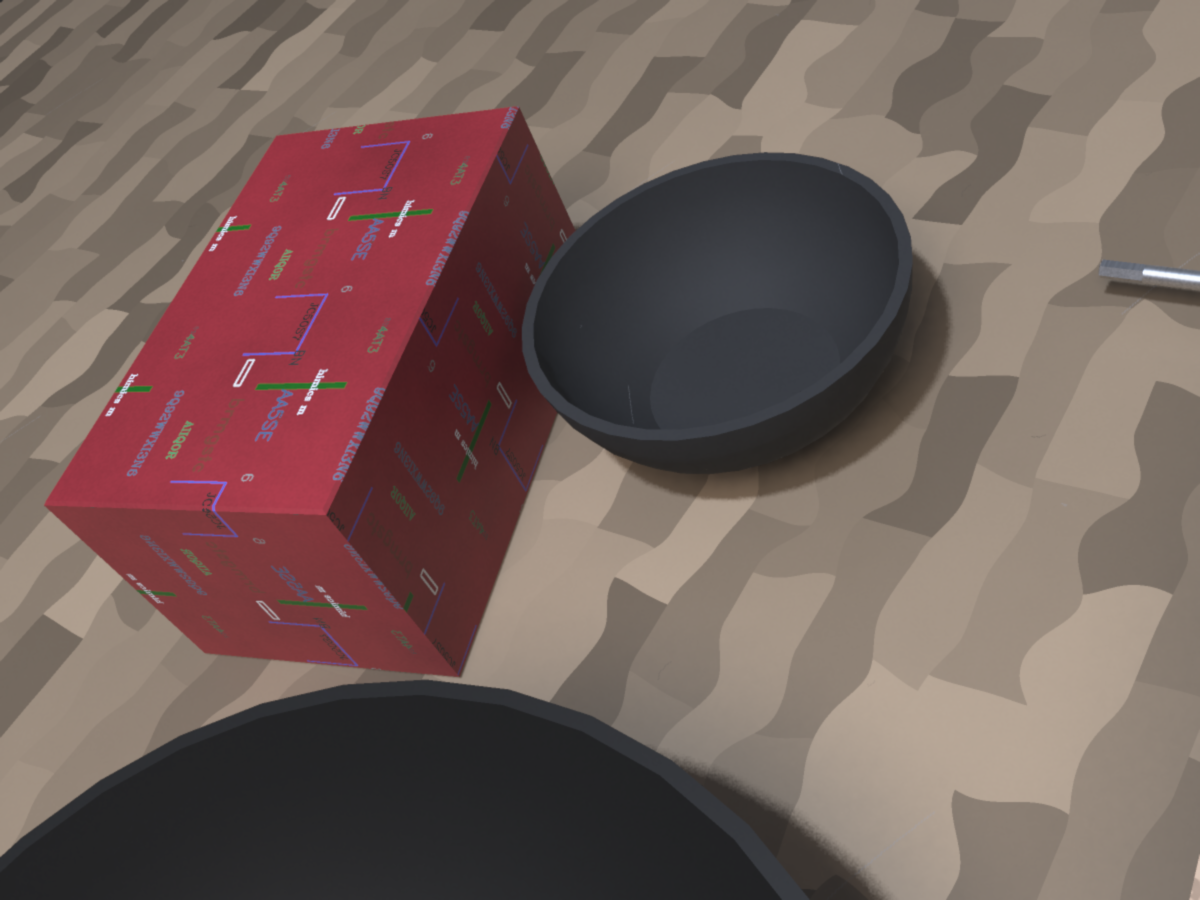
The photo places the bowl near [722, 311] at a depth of 34.0 cm.
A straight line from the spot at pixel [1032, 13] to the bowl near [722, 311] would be 14.5 cm long.
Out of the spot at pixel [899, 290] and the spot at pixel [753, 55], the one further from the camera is the spot at pixel [753, 55].
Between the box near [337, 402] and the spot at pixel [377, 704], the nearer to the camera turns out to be the spot at pixel [377, 704].
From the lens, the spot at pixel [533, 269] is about 32.9 cm away.
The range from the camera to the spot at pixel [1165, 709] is 23.8 cm.
